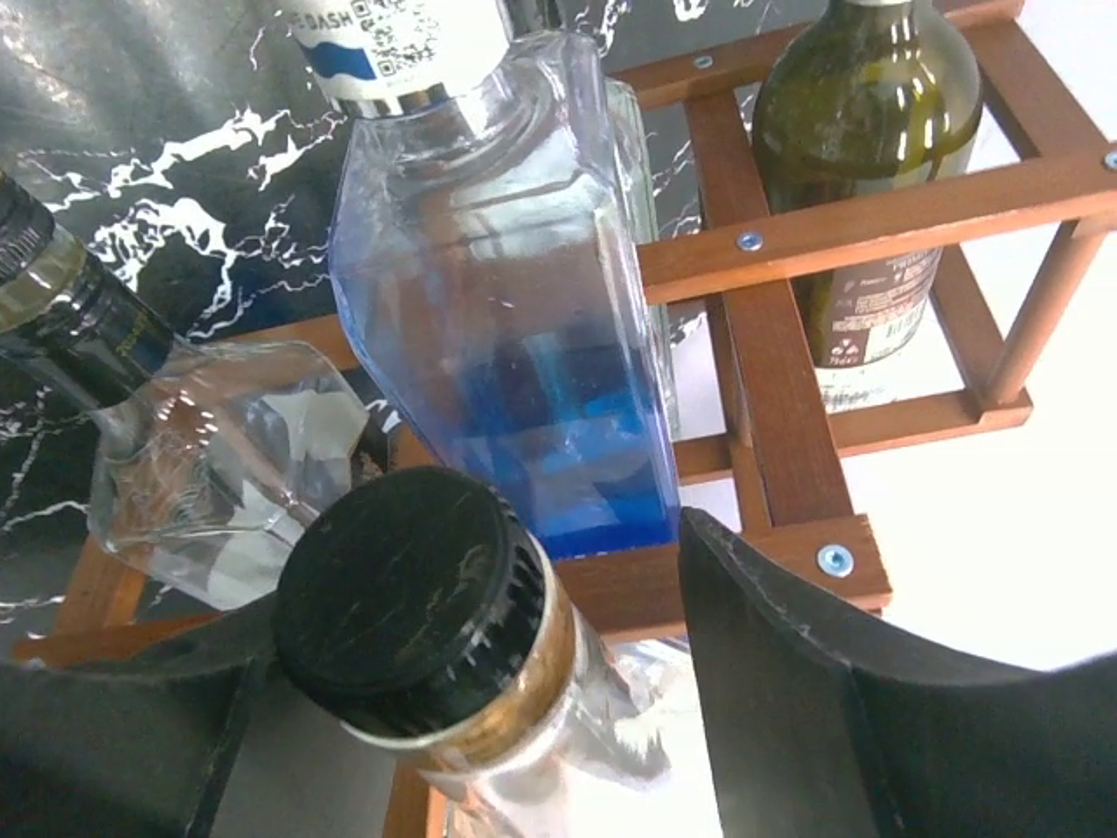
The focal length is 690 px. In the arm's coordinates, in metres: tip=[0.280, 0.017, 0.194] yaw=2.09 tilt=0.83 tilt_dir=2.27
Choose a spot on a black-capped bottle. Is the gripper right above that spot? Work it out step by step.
Black-capped bottle: at (411, 611)
Spot straight below the gripper: (452, 443)
Gap right in the image: about -0.053 m
Gap up in the image: about 0.054 m (measured in the arm's xy plane; from this camera angle, the point appears below the landing spot)
Image right, in the arm's axes = (cos(yaw), sin(yaw)) = (cos(2.09), sin(2.09)) = (-0.496, 0.868)
Image up, in the arm's axes = (-sin(yaw), cos(yaw)) = (-0.868, -0.496)
Move = gap right * image right + gap up * image up = -0.053 * (-0.496, 0.868) + 0.054 * (-0.868, -0.496) = (-0.021, -0.073) m
Goal = tip + move = (0.280, 0.017) + (-0.021, -0.073) = (0.259, -0.056) m
Length of the move = sqrt((-0.021)^2 + (-0.073)^2) = 0.076 m
Lined up (within 0.02 m)? 0.076 >= 0.02, so no
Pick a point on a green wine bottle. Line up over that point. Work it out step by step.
Green wine bottle: at (873, 157)
Spot straight below the gripper: (452, 443)
Gap right in the image: about 0.162 m
Gap up in the image: about 0.033 m
Image right, in the arm's axes = (cos(yaw), sin(yaw)) = (cos(2.09), sin(2.09)) = (-0.496, 0.868)
Image up, in the arm's axes = (-sin(yaw), cos(yaw)) = (-0.868, -0.496)
Move = gap right * image right + gap up * image up = 0.162 * (-0.496, 0.868) + 0.033 * (-0.868, -0.496) = (-0.109, 0.124) m
Goal = tip + move = (0.280, 0.017) + (-0.109, 0.124) = (0.171, 0.141) m
Length of the move = sqrt((-0.109)^2 + 0.124^2) = 0.165 m
Lined up before moving (within 0.02 m)? 0.165 >= 0.02, so no
